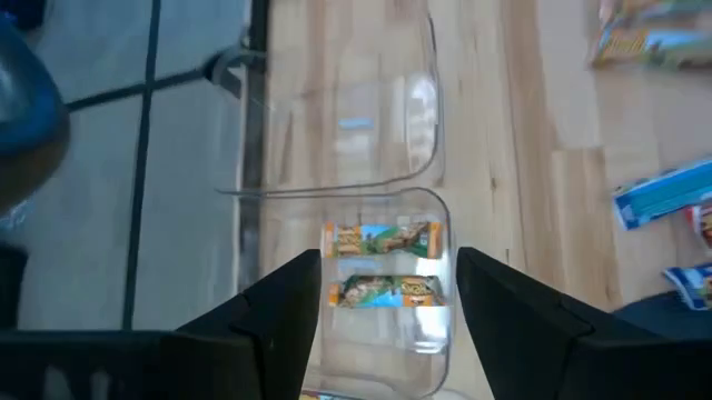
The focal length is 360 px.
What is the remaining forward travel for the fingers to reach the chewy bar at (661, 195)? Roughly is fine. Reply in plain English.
Along where the gripper points, the separation between its tips and the chewy bar at (661, 195) is 21 cm.
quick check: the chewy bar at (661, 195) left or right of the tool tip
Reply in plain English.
Measured against the claw, the chewy bar at (661, 195) lies right.
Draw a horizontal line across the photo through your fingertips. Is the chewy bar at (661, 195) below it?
No.
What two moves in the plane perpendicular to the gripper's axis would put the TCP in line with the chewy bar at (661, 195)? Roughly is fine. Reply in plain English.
Aligning the claw with the chewy bar at (661, 195) in the tool frame takes 26 cm right and 5 cm down.
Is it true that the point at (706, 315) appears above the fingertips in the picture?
No.
